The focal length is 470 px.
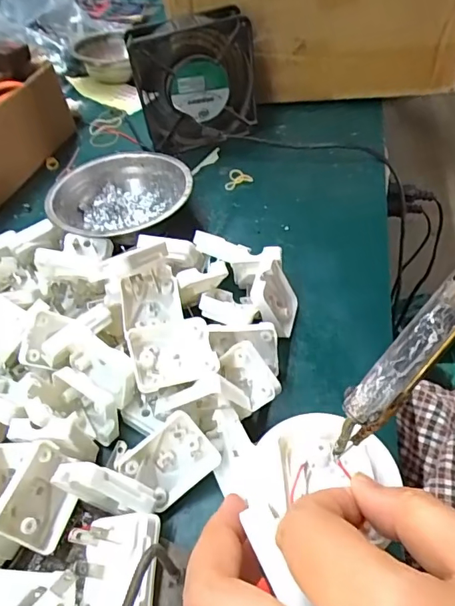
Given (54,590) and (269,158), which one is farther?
(269,158)

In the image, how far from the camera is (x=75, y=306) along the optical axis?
0.357 meters

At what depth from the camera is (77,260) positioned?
1.134 ft

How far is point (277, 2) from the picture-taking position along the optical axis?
483 mm

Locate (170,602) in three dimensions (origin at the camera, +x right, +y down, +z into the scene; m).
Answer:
(-0.026, 0.139, 0.219)

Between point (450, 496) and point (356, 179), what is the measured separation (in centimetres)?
29.0

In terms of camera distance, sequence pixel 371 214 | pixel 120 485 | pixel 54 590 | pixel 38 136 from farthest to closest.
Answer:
pixel 38 136
pixel 371 214
pixel 120 485
pixel 54 590

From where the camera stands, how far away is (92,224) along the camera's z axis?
0.432 metres

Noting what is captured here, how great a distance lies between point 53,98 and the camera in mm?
528

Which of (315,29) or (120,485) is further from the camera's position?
(315,29)

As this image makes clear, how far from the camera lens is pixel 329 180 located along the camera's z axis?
1.508 feet

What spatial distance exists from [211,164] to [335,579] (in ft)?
1.432

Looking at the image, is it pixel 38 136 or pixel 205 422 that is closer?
pixel 205 422

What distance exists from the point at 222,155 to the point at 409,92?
228 mm

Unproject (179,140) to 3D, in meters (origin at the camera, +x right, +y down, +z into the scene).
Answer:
(-0.051, -0.175, 0.511)

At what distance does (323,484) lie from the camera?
20.5 cm

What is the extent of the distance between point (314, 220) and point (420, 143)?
1592 mm

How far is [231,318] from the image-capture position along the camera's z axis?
0.315 meters

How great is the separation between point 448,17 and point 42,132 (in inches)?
17.49

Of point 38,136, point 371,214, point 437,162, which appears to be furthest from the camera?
point 437,162

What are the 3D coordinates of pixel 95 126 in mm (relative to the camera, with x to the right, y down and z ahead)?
(-160, -213, 573)

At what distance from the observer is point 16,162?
21.05 inches

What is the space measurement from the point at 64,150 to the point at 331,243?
1.111 ft
